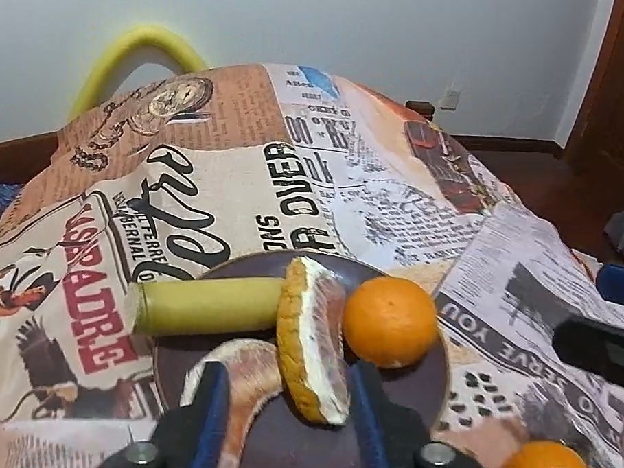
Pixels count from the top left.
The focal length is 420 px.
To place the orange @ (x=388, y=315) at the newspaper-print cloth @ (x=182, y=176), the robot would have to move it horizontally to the left in the image.
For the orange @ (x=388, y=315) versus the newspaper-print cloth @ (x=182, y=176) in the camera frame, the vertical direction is down.
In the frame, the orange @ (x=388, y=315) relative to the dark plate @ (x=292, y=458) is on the right.
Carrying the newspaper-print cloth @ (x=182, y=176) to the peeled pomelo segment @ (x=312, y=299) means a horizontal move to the right in the frame.
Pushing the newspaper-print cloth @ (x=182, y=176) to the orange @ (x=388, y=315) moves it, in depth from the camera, closer
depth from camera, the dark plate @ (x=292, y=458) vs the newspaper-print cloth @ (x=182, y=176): closer
